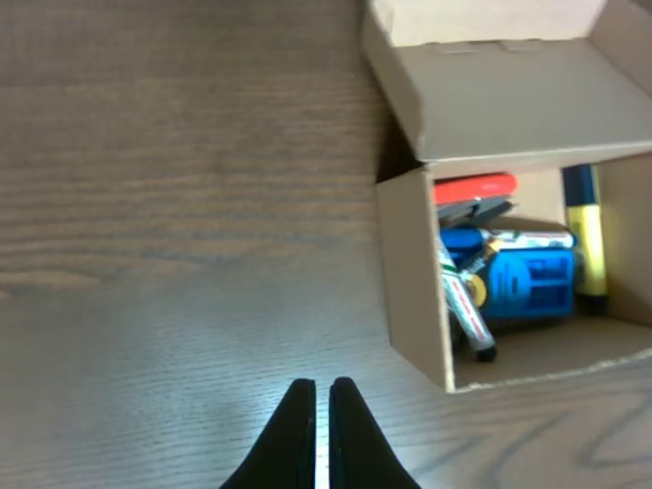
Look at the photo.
Checking pixel (480, 132) against pixel (275, 98), the farther from the camera turns out to be pixel (275, 98).
From where the picture was taken, pixel (165, 459) is about 32.9 cm away.
In this photo, of pixel (458, 110) and pixel (610, 37), the more distant one is pixel (610, 37).
